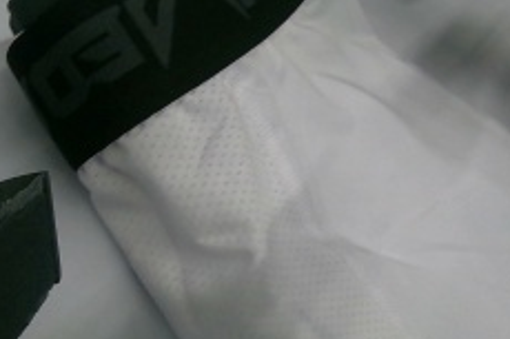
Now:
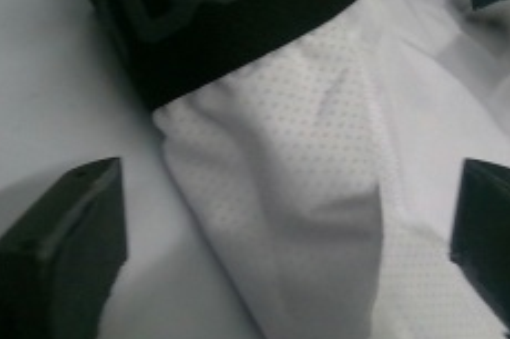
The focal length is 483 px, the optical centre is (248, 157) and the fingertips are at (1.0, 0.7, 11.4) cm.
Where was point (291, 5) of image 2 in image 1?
[167, 74]
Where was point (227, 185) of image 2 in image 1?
[142, 223]
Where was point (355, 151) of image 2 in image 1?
[235, 184]
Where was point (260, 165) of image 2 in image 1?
[158, 205]
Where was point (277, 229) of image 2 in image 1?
[183, 256]
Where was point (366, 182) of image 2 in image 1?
[246, 209]
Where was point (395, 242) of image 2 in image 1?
[300, 255]
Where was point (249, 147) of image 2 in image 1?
[149, 191]
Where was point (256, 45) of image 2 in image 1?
[139, 110]
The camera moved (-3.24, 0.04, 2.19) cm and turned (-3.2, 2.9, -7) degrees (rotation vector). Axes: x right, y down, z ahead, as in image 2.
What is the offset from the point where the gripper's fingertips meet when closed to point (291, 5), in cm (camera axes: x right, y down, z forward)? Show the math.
In image 1: (167, 74)
Lens distortion: small
Corrected for the turn = (167, 74) rotated by (3.2, -2.9, 7) degrees = (153, 34)
Parallax in x = 153 - 291 = -138 px
Pixels from centre = 153 - 248 = -95 px
Depth = (focal length * move right - pixels from centre * move ahead) / parallax = (483 * (-3.24) - (-95) * 2.19) / (-138) = (-1564.92 - (-208.05)) / (-138) = -1356.87 / (-138) = 9.8 cm
Right of the camera = (x - centre x) * depth / focal length = (291 - 248) * 9.8 / 483 = 0.9 cm
Down from the camera = (y - centre y) * depth / focal length = (5 - 157) * 9.8 / 483 = -3.1 cm
From the fingertips = (right, down, depth) - fingertips = (0.9, -3.1, 9.8) - (1.0, 0.7, 11.4) = (-0.1, -3.8, -1.6) cm
Between the fingers? no
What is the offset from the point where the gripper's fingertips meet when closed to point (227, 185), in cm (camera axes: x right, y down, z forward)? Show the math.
In image 1: (142, 223)
Lens distortion: small
Corrected for the turn = (142, 223) rotated by (3.2, -2.9, 7) degrees = (111, 181)
Parallax in x = 111 - 227 = -116 px
Pixels from centre = 111 - 248 = -137 px
Depth = (focal length * move right - pixels from centre * move ahead) / parallax = (483 * (-3.24) - (-137) * 2.19) / (-116) = (-1564.92 - (-300.03)) / (-116) = -1264.89 / (-116) = 10.9 cm
Right of the camera = (x - centre x) * depth / focal length = (227 - 248) * 10.9 / 483 = -0.5 cm
Down from the camera = (y - centre y) * depth / focal length = (185 - 157) * 10.9 / 483 = 0.6 cm
From the fingertips = (right, down, depth) - fingertips = (-0.5, 0.6, 10.9) - (1.0, 0.7, 11.4) = (-1.5, -0.1, -0.5) cm
Between the fingers? yes
